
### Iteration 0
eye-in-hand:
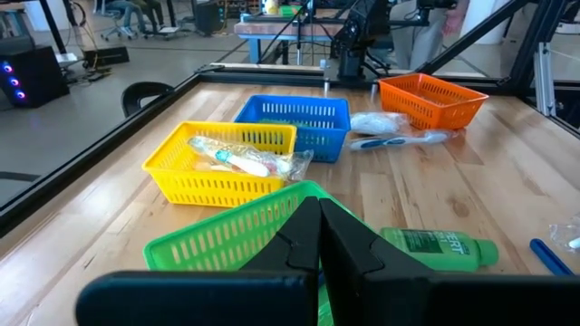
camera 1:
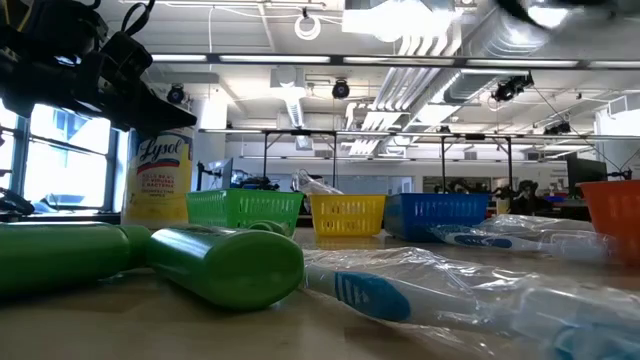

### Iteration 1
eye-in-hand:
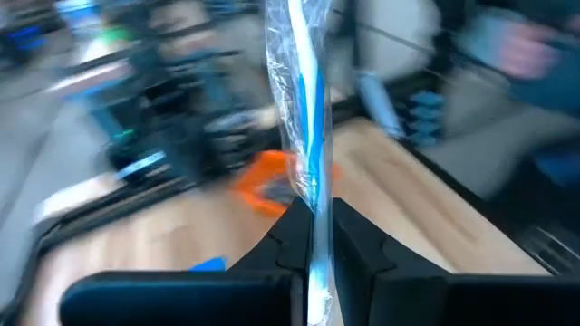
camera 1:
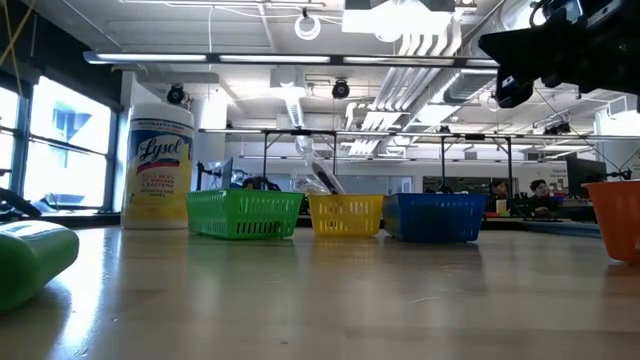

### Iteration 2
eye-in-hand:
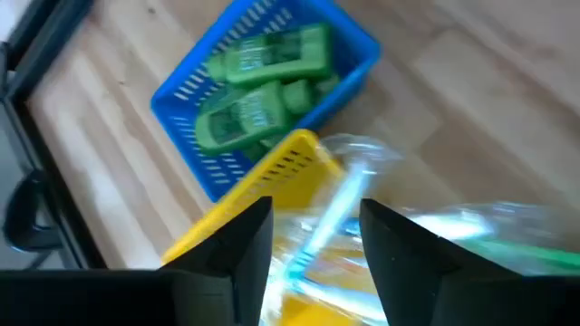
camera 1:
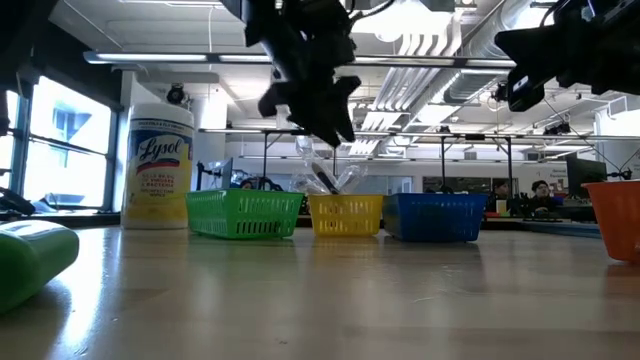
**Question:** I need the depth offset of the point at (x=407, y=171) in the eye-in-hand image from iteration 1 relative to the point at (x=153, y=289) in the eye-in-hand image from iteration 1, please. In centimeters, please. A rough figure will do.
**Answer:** by 50 cm

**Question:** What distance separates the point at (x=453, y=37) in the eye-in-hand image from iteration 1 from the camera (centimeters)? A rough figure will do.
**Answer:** It's about 65 cm away.

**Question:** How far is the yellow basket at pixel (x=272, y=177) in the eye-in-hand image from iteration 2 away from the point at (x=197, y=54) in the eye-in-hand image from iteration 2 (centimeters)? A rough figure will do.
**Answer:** roughly 11 cm

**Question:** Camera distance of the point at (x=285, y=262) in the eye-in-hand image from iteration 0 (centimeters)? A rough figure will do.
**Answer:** Close to 6 cm.

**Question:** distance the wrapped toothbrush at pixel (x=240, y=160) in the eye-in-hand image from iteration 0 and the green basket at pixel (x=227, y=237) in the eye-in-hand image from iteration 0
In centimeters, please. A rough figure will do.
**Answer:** That's roughly 8 cm.

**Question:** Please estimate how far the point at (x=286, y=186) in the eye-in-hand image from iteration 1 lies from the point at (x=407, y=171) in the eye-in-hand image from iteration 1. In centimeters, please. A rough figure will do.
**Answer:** Roughly 22 cm in a straight line.

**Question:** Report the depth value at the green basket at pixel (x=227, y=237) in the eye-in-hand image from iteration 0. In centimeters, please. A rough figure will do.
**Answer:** Somewhere near 25 cm.

